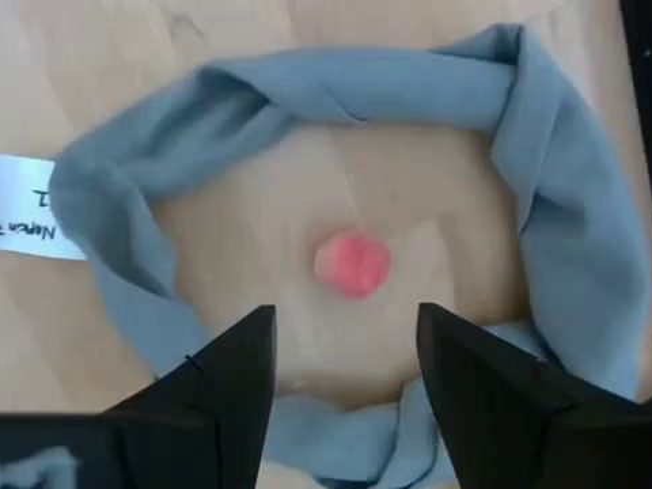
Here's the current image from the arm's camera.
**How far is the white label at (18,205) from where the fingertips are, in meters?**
0.131m

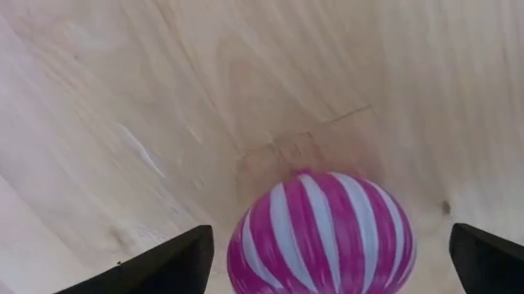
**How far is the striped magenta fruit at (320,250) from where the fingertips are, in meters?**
0.029m

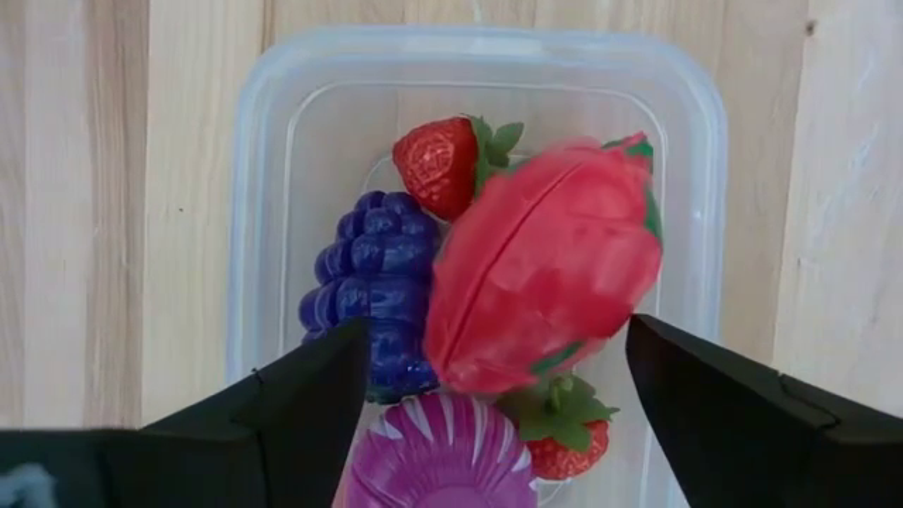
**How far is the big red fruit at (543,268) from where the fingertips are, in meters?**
0.021m

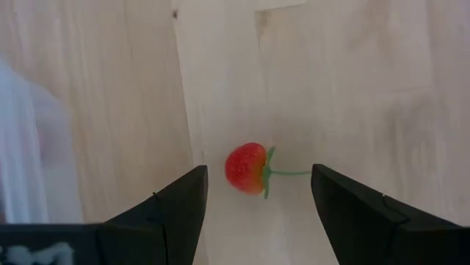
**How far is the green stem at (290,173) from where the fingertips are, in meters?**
0.034m

